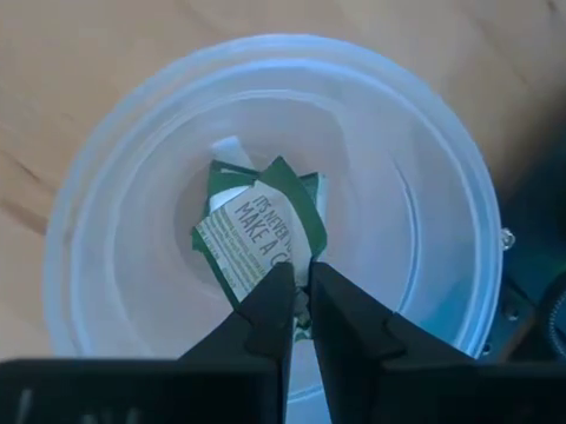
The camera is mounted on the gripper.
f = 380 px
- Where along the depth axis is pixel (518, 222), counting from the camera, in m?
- approximately 0.177 metres
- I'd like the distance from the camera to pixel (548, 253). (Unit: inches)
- approximately 7.1 inches
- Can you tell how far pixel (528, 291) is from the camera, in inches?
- approximately 7.1 inches
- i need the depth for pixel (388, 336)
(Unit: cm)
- approximately 6.2 centimetres
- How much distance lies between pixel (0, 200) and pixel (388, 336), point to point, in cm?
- approximately 16.0 centimetres
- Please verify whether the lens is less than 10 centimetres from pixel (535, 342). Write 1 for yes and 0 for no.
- 0
